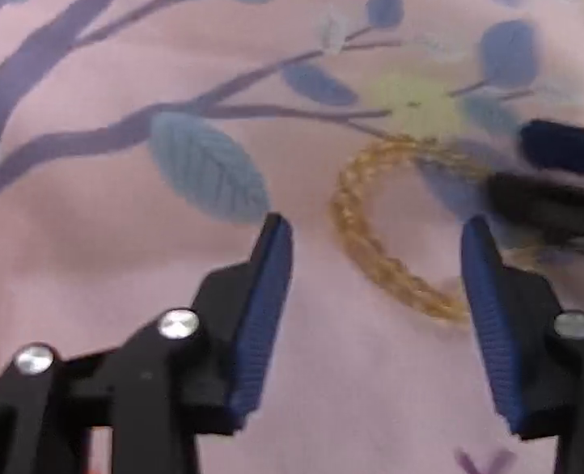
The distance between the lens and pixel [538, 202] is 5 in.
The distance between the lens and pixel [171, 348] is 3 in.
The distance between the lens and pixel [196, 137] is 6 in.
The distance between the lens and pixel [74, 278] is 5 in.
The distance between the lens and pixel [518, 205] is 6 in.
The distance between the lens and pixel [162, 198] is 6 in.
